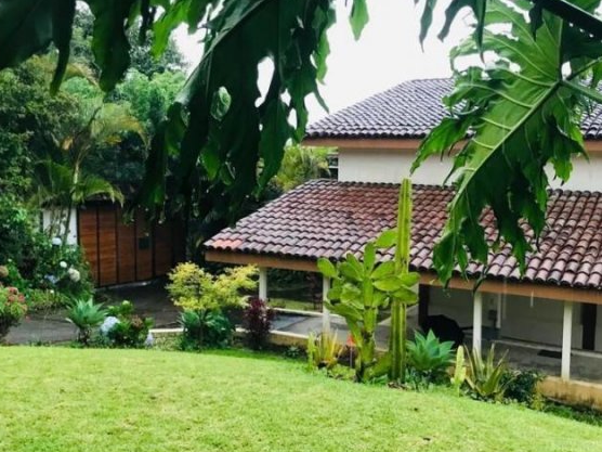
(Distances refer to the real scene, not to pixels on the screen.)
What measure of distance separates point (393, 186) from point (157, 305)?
7.10m

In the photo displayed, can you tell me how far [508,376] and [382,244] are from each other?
2607 millimetres

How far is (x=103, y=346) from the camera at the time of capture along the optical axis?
10630mm

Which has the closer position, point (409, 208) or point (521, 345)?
point (409, 208)

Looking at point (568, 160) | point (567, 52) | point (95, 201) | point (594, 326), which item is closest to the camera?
point (567, 52)

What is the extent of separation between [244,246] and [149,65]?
11.8 meters

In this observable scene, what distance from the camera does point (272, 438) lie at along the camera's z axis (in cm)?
570

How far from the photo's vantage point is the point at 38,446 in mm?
5452

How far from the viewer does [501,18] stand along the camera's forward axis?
2.72 meters

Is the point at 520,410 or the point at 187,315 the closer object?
the point at 520,410

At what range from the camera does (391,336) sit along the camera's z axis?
837cm

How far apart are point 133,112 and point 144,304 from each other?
5369 mm

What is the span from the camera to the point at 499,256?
8.96 meters

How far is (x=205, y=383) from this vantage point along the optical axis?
7.42 metres

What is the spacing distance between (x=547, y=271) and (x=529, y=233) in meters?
0.81

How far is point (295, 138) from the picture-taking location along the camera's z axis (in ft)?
4.74

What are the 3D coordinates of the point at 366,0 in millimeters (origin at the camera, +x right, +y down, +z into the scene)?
(188, -644, 1752)

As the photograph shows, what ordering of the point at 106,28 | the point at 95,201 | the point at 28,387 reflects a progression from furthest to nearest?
the point at 95,201 → the point at 28,387 → the point at 106,28

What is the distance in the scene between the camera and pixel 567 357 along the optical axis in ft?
27.0

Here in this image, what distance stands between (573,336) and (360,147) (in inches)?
206

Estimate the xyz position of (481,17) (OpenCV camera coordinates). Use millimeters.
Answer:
(277, -319, 928)

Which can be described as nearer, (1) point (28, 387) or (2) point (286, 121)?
(2) point (286, 121)

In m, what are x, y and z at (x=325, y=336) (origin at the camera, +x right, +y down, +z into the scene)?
(0.37, 1.65, 9.32)
